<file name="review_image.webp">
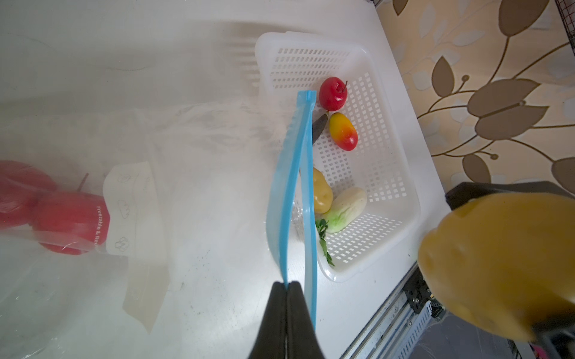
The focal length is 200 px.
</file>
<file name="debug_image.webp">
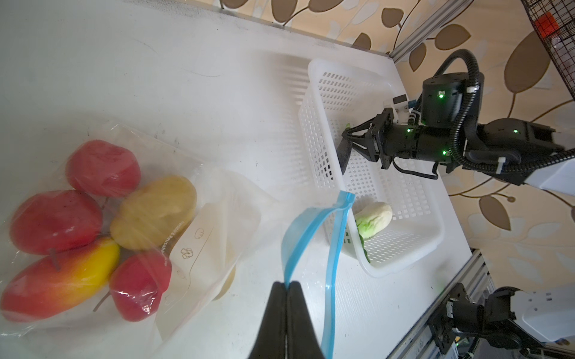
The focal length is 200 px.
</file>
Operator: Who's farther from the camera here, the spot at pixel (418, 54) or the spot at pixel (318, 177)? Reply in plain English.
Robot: the spot at pixel (418, 54)
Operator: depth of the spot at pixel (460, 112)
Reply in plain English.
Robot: Close to 0.277 m.
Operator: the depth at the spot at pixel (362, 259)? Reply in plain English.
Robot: Close to 0.274 m.
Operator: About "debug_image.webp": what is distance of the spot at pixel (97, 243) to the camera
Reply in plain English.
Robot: 0.193 m, roughly.
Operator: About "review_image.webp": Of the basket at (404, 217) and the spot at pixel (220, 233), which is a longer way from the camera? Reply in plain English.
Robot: The farther one is the basket at (404, 217).
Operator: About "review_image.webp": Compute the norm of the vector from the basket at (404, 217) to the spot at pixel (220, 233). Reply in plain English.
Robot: I'd say 0.338 m.
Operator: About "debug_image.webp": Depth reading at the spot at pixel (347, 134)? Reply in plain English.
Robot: Somewhere near 0.440 m.
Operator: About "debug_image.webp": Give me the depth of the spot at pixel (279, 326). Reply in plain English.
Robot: 0.068 m, roughly.
